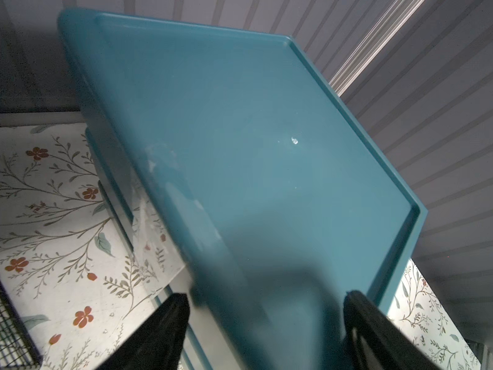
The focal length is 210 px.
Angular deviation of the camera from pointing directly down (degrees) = 37
